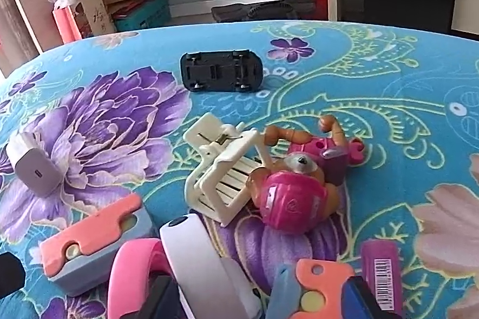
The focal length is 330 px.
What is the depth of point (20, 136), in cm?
21.5
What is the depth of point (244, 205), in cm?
19.4
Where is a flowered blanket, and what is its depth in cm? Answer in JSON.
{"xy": [443, 112], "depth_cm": 21.5}
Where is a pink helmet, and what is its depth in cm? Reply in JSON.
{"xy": [290, 198], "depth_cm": 15.3}
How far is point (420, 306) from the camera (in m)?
0.139
